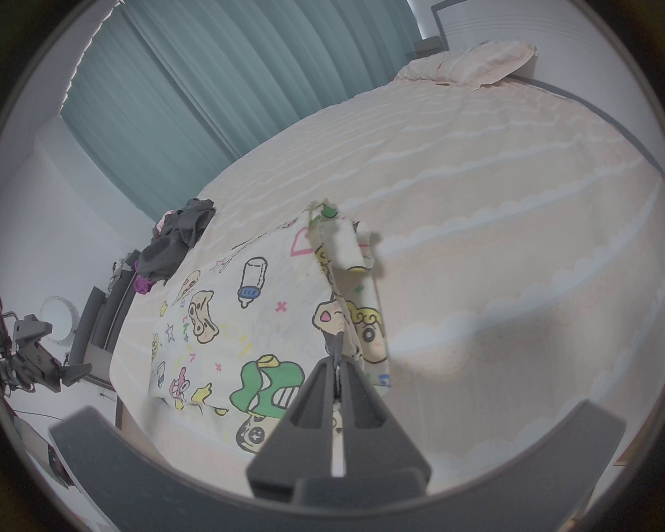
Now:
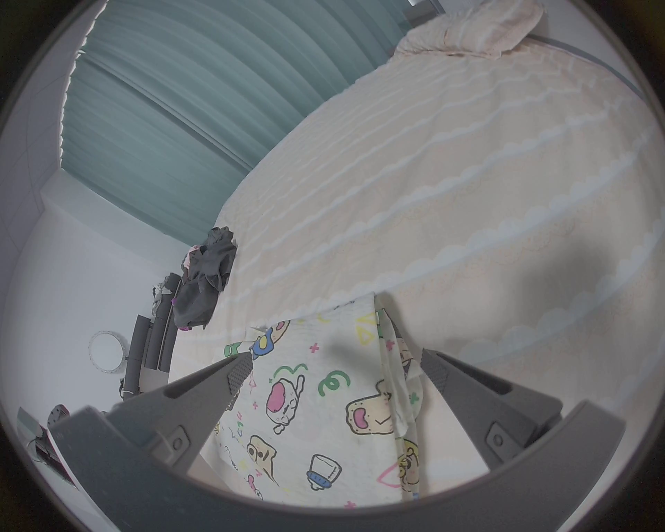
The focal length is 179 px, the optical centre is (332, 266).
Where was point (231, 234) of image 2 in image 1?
[211, 203]
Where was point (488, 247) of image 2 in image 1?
[432, 178]
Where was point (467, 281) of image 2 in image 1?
[415, 194]
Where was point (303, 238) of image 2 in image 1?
[287, 190]
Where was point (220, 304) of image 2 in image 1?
[188, 257]
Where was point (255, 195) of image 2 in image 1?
[243, 174]
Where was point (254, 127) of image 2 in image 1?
[253, 119]
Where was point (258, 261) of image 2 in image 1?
[238, 214]
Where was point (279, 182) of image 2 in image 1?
[269, 161]
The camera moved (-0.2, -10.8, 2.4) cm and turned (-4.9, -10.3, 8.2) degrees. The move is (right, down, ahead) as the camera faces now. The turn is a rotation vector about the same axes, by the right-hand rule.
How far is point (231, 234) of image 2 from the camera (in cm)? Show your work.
In image 1: (211, 203)
Lens distortion: too large to triangulate
Depth ≈ 59.5 cm
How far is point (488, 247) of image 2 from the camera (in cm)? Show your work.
In image 1: (432, 178)
Lens distortion: too large to triangulate
Depth ≈ 11.1 cm
